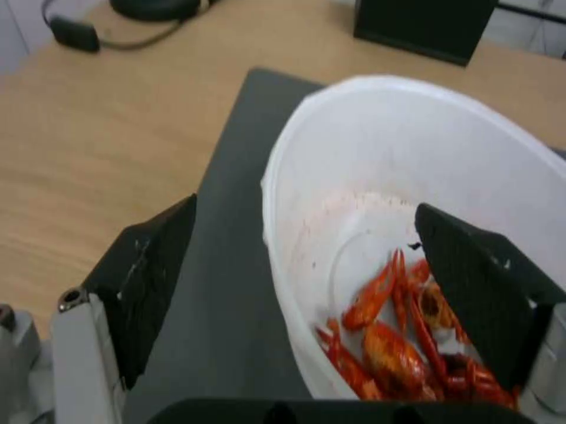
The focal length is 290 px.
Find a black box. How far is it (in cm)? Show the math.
Position in the image: (443, 30)
Edges: (354, 32), (482, 32)
Size in pixels = 482 - 354 = 128 px
True size ≈ 20.3 cm
Depth = focal length · true size / size in pixels = 290 · 20.3 / 128 = 46.0 cm
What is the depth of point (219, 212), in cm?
27.8
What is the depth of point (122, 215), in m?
0.264
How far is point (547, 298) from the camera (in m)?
0.074
